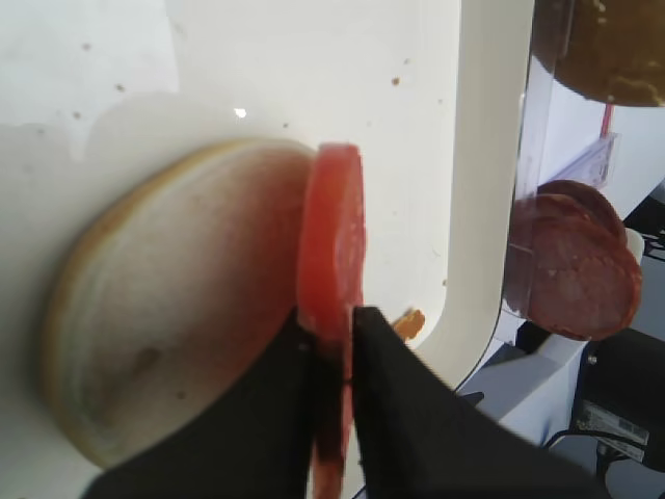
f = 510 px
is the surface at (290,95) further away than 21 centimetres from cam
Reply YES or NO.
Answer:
NO
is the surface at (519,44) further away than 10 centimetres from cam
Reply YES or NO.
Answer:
YES
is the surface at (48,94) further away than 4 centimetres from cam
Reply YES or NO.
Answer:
YES
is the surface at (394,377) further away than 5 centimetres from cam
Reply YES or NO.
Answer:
YES
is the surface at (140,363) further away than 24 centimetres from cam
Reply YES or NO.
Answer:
NO
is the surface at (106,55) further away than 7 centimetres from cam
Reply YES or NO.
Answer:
YES
